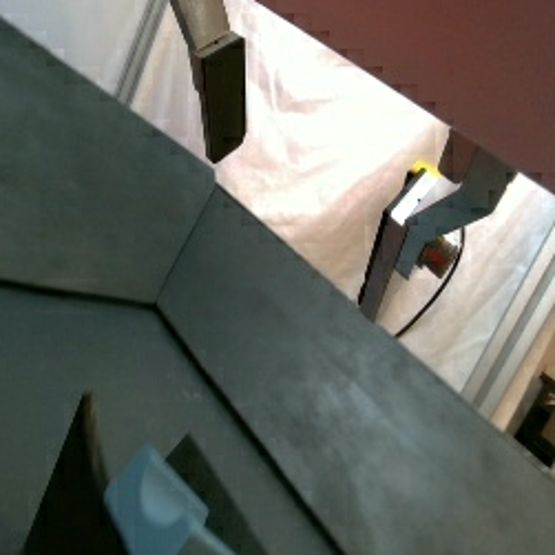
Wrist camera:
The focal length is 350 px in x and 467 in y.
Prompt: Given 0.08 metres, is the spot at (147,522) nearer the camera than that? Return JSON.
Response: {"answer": false}

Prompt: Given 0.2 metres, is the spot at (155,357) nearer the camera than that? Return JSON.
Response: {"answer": false}

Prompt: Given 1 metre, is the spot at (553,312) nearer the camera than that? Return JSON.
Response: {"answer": true}

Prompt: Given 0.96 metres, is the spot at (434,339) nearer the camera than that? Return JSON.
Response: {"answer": true}

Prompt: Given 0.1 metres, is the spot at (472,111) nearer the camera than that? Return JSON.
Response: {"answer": true}

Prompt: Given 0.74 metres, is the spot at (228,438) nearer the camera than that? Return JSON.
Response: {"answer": true}

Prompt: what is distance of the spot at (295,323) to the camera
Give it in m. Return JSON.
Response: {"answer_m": 0.455}

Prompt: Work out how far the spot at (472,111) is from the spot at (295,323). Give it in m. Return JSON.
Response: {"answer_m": 0.394}

